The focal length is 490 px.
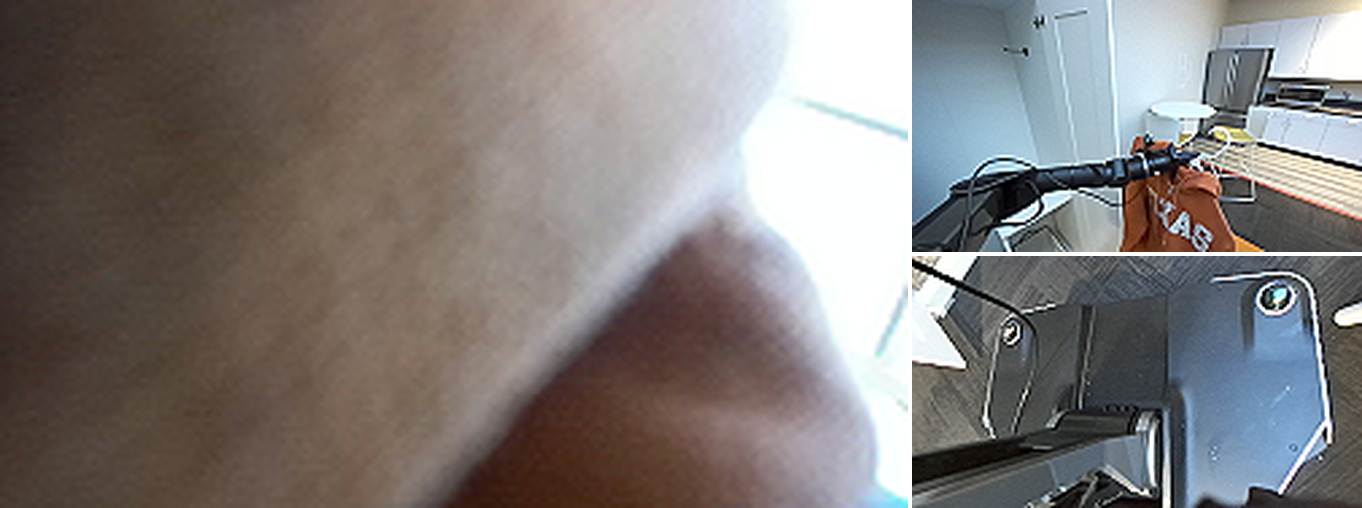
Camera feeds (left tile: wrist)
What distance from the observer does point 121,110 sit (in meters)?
0.044

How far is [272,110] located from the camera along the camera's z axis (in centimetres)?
4.7
